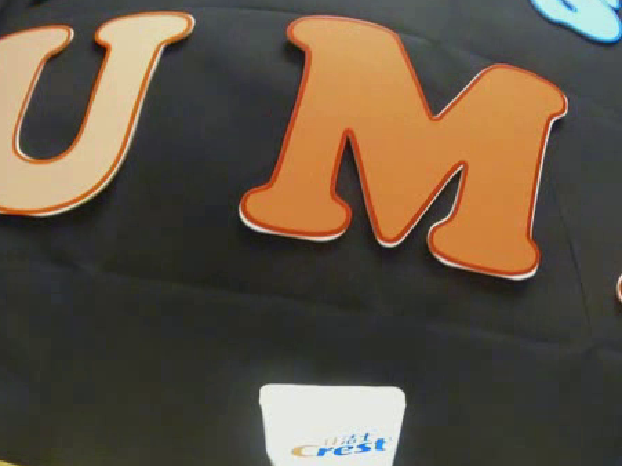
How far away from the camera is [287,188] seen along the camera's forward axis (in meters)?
0.50

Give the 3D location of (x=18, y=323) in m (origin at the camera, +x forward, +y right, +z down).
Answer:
(0.468, -0.378, 0.105)

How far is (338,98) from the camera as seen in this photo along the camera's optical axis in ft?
1.68

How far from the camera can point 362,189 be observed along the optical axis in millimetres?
512

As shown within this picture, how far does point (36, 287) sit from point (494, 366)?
615 mm

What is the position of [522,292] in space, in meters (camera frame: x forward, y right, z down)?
(0.544, 0.285, 0.081)

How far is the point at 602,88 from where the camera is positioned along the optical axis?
0.58 meters

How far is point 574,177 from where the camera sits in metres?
0.56

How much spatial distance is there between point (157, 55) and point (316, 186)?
280 millimetres

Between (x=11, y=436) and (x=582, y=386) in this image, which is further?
(x=582, y=386)

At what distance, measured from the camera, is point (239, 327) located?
0.50 meters

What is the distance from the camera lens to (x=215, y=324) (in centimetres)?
49.5

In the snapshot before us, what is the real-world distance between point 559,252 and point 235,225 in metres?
0.44

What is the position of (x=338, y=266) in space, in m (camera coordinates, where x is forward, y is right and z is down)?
(0.511, 0.032, 0.044)

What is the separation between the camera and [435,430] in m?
0.53

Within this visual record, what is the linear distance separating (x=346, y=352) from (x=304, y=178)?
0.24m

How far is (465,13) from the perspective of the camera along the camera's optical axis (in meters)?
0.55

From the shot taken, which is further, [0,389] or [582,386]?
[582,386]

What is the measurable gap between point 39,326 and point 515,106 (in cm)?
70.0

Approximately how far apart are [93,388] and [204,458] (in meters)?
0.18
